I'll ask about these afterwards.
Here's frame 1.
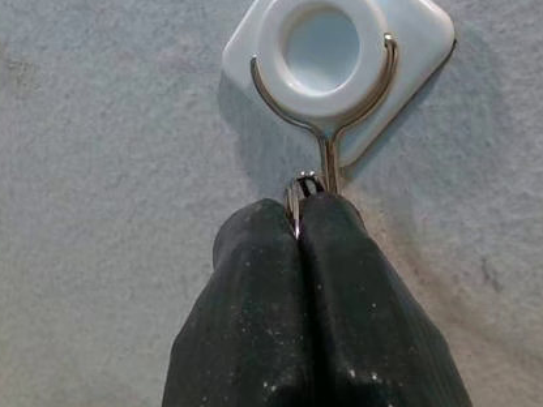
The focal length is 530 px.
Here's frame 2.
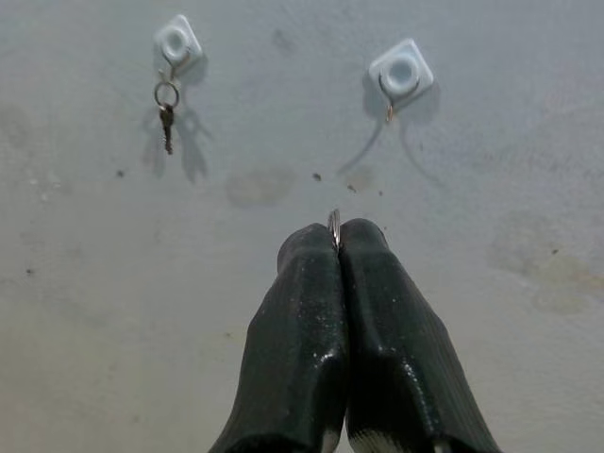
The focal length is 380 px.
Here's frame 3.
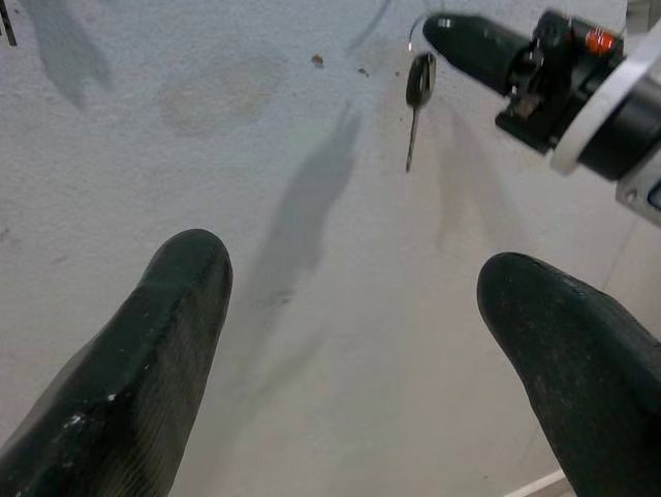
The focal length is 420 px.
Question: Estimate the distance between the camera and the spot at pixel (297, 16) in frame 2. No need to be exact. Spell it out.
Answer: three hundred thirty-three millimetres

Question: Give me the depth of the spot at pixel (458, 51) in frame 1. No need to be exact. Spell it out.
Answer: one hundred six millimetres

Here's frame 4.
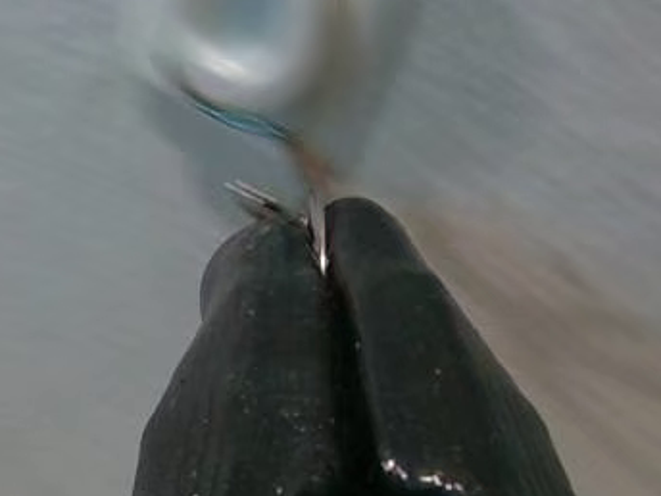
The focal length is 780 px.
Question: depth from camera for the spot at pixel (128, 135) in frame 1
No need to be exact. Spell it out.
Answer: one hundred fifty-two millimetres

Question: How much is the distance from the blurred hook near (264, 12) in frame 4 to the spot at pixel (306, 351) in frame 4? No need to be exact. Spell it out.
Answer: sixty-three millimetres

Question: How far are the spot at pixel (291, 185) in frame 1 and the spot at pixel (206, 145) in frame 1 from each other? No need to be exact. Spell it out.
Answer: twenty-eight millimetres

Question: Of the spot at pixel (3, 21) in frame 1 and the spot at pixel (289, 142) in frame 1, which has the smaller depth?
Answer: the spot at pixel (289, 142) in frame 1

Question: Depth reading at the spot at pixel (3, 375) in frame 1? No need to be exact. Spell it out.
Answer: two hundred eleven millimetres

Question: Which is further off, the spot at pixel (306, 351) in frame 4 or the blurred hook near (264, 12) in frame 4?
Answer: the blurred hook near (264, 12) in frame 4

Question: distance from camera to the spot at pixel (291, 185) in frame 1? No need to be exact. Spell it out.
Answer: one hundred twenty-seven millimetres

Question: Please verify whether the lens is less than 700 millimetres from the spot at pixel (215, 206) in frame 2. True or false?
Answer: true

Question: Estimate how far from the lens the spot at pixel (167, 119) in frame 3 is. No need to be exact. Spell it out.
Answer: two hundred fifty-seven millimetres

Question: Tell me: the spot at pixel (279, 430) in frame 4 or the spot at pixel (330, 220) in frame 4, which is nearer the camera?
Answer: the spot at pixel (279, 430) in frame 4

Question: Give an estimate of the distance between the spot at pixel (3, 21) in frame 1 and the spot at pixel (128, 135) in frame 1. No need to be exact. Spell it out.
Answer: fifty-nine millimetres

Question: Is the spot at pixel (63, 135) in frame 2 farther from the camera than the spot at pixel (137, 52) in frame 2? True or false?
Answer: true

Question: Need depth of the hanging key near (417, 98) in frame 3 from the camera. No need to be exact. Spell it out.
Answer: two hundred ninety-nine millimetres

